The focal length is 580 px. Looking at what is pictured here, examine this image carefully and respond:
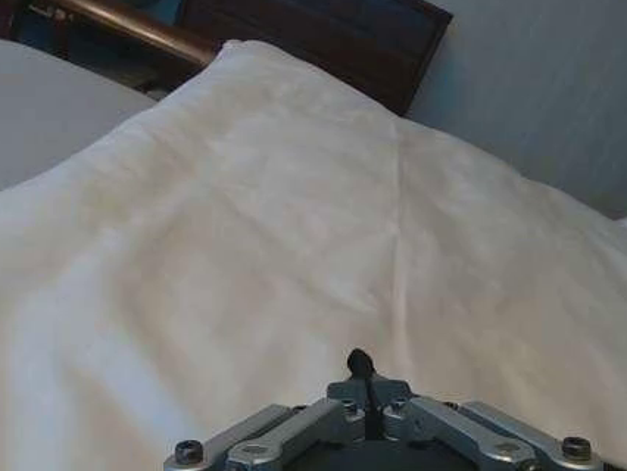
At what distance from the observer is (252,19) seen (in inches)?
103.39

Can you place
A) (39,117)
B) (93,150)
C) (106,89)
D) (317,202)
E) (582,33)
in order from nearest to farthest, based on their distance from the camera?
(93,150) → (317,202) → (39,117) → (106,89) → (582,33)

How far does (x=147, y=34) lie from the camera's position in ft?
4.19

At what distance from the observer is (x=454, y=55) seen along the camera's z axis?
306.7 centimetres

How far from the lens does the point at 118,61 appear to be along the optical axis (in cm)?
280.4

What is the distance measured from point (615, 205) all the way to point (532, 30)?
1118 mm

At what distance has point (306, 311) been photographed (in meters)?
0.38

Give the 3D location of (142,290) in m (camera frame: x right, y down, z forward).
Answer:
(-0.098, 0.032, 0.336)

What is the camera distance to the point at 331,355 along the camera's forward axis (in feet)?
1.12

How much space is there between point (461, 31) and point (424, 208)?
2629 mm

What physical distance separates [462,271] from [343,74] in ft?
7.40

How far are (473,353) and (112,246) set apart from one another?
262 mm

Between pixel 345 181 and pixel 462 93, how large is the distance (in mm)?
2696

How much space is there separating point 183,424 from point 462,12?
121.86 inches

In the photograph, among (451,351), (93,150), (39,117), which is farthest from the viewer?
(39,117)

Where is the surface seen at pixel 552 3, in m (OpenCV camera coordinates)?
(1.211, -1.172, 2.933)

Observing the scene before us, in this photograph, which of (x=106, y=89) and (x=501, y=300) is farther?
(x=106, y=89)

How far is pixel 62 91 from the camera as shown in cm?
106.7

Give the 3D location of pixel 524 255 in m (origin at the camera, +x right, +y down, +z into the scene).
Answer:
(0.255, 0.024, 0.692)

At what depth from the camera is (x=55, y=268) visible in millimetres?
325

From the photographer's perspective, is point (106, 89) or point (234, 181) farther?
point (106, 89)

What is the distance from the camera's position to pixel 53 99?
102.1 centimetres

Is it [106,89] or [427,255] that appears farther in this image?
[106,89]
